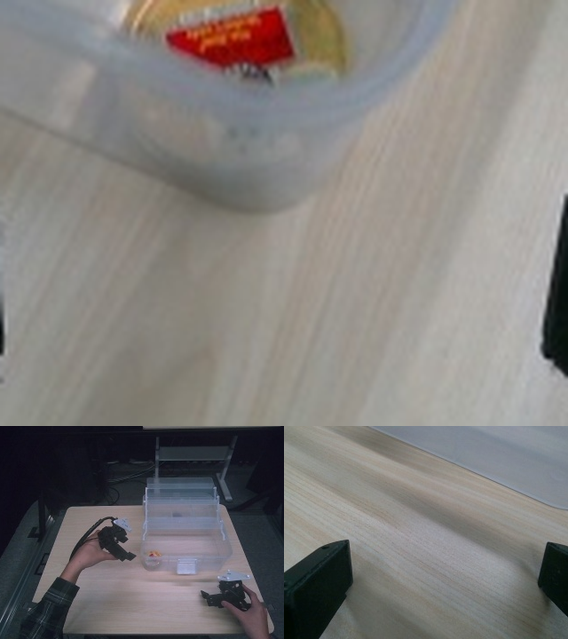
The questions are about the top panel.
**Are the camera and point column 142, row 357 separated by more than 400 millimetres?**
no

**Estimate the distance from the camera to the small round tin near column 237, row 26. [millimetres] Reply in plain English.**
It's 232 millimetres away.

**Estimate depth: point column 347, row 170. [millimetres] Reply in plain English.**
Close to 252 millimetres.

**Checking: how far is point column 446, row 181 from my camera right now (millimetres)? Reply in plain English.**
About 255 millimetres from the camera.

